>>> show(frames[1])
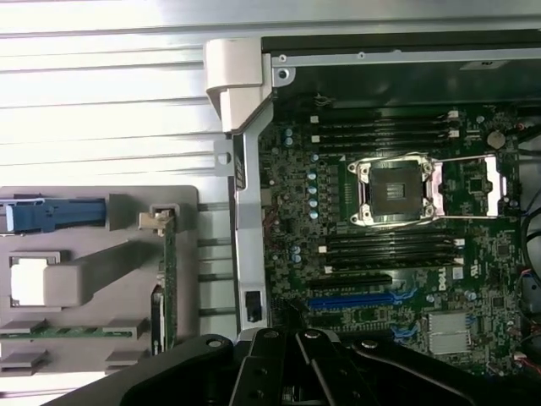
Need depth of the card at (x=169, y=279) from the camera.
In camera coordinates, the card at (x=169, y=279) has a depth of 30.7 centimetres.
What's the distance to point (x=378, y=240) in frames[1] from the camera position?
Point (x=378, y=240) in frames[1] appears at a camera distance of 36.1 centimetres.
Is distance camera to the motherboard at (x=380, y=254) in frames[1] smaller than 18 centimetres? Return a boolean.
False
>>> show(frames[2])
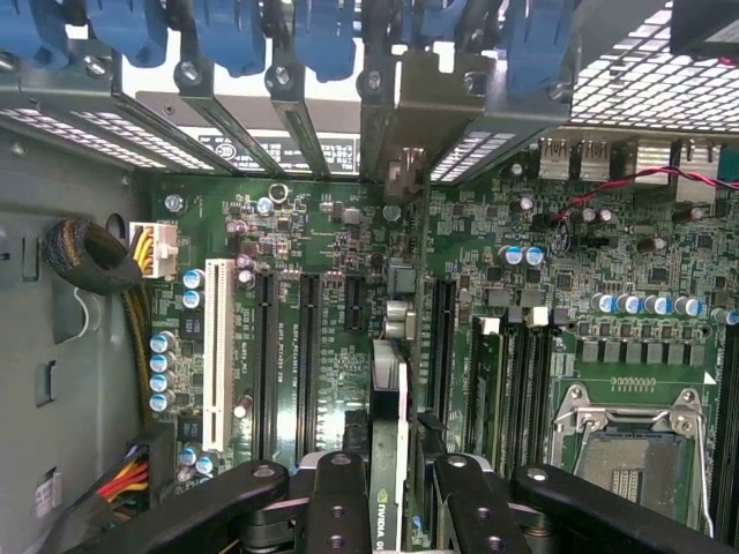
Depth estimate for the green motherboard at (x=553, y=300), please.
Seen from the camera, the green motherboard at (x=553, y=300) lies at a depth of 21.5 centimetres.
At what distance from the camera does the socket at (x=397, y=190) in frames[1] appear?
In camera coordinates, the socket at (x=397, y=190) in frames[1] has a depth of 36.0 centimetres.
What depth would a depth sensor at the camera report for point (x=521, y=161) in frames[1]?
Point (x=521, y=161) in frames[1] sits 37.5 centimetres from the camera.
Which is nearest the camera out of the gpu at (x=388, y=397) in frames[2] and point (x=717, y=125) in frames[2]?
Of the gpu at (x=388, y=397) in frames[2] and point (x=717, y=125) in frames[2], the one in front from the camera's view is the gpu at (x=388, y=397) in frames[2].
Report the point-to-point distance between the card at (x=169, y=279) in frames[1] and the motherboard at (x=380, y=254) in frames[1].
In the real scene, the card at (x=169, y=279) in frames[1] and the motherboard at (x=380, y=254) in frames[1] are separated by 22.1 centimetres, point to point.
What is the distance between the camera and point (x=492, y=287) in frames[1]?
Measured from the camera, point (x=492, y=287) in frames[1] is 36.9 centimetres away.
